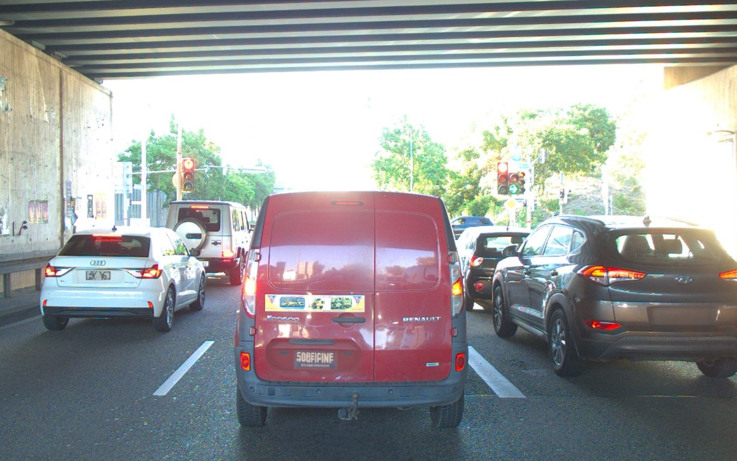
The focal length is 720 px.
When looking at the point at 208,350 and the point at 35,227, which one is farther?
the point at 35,227

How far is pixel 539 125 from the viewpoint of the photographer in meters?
69.5

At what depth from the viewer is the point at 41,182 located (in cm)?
1506

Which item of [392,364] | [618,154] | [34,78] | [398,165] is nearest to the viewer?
[392,364]

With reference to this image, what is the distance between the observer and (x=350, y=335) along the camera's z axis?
506 centimetres

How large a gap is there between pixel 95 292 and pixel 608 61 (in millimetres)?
13963

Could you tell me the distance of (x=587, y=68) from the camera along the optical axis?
1860 centimetres

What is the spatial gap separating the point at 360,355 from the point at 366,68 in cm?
1477

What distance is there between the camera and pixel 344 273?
5.06m

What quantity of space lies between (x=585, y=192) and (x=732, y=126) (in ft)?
184

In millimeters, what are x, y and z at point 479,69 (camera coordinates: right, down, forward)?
(2886, -3968, 18757)

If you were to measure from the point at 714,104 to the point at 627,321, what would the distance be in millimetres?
11836

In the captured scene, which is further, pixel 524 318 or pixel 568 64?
pixel 568 64

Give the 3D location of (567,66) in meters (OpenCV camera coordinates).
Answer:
(5.06, -3.97, 18.41)

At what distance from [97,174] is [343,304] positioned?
50.3ft

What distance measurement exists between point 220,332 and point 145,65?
1059 cm

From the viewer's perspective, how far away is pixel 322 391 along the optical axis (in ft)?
16.4

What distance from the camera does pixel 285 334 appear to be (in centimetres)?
505

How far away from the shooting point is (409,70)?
18854 millimetres

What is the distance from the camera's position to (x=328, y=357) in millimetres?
5010

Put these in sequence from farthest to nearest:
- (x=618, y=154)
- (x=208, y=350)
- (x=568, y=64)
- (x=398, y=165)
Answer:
(x=398, y=165) > (x=618, y=154) > (x=568, y=64) > (x=208, y=350)

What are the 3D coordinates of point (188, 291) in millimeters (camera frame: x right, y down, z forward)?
(-2840, 919, 11343)

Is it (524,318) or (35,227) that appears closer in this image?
(524,318)
